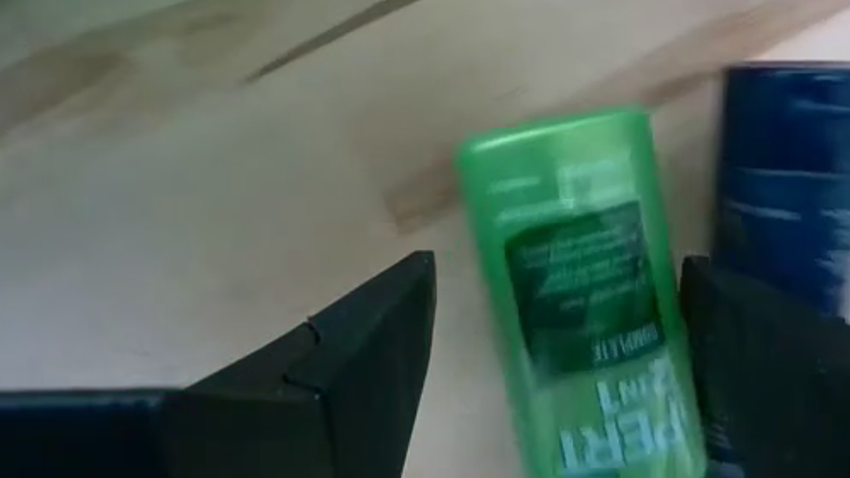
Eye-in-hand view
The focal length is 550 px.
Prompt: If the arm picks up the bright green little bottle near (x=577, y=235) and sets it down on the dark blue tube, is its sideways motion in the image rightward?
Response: yes

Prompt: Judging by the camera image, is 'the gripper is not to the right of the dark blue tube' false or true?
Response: true

